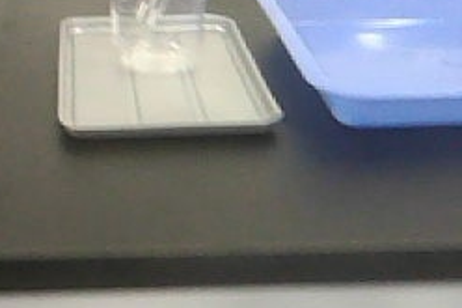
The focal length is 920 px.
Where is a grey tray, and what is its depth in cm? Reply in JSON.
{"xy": [222, 96], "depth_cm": 63.8}
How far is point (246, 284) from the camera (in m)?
0.469
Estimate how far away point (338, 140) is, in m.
0.578
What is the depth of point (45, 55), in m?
0.717
